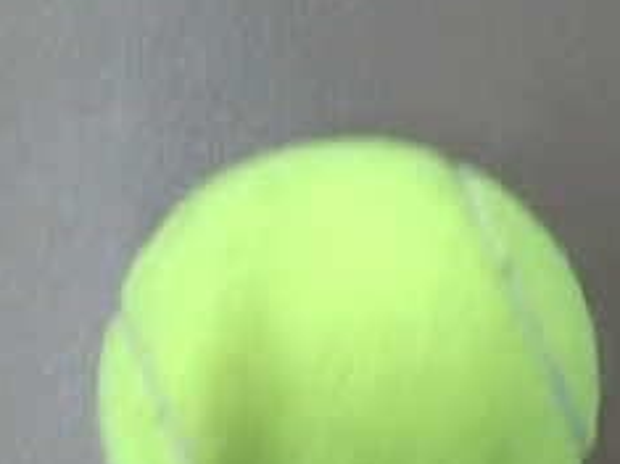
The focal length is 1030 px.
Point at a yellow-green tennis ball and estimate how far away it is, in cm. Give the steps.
Position in the image: (349, 365)
Edge pixels: (120, 311), (578, 463)
Size in pixels = sqrt((578 - 120)^2 + (463 - 311)^2) = 483 px
Actual size ≈ 6.7 cm
Distance from the camera = focal length * actual size / size in pixels = 1030 * 6.7 / 483 = 14.3 cm
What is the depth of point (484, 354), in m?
0.14
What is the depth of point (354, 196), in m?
0.14
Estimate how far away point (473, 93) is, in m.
0.16
